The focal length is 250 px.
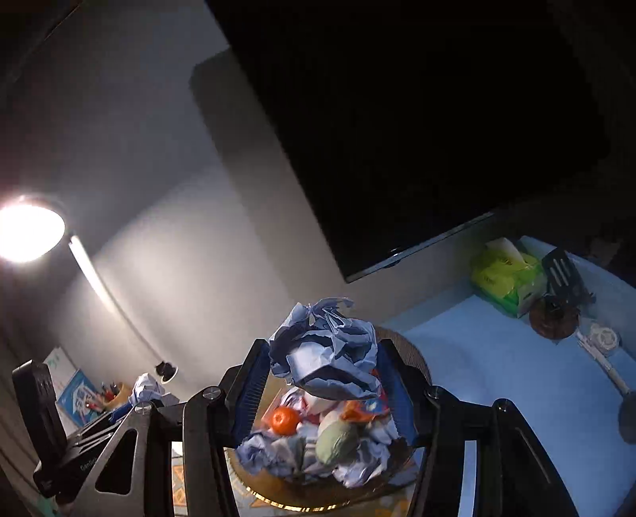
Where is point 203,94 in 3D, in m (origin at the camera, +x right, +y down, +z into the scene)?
(-0.183, -0.291, 0.264)

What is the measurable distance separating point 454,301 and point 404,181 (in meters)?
0.273

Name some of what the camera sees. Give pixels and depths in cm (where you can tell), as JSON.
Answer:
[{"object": "basket", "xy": [413, 353], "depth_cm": 27.2}, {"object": "blue paper ball", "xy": [326, 350]}]

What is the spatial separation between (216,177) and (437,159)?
0.999ft

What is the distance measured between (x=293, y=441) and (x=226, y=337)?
0.857 feet

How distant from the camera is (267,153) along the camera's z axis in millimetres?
319

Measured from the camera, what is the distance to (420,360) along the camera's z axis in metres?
0.255

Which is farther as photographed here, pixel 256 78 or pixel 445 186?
pixel 445 186

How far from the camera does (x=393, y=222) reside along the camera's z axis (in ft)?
0.879

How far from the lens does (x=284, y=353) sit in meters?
0.124

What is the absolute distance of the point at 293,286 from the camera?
40.4cm

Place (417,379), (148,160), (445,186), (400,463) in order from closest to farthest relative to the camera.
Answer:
1. (417,379)
2. (400,463)
3. (445,186)
4. (148,160)

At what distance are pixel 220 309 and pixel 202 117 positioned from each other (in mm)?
321

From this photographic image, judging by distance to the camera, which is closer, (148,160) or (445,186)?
(445,186)

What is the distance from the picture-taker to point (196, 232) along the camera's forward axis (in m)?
0.347

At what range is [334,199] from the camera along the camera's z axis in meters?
0.254

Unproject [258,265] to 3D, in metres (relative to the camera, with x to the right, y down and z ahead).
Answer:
(-0.100, -0.026, 0.382)

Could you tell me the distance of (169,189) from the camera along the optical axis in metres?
0.314
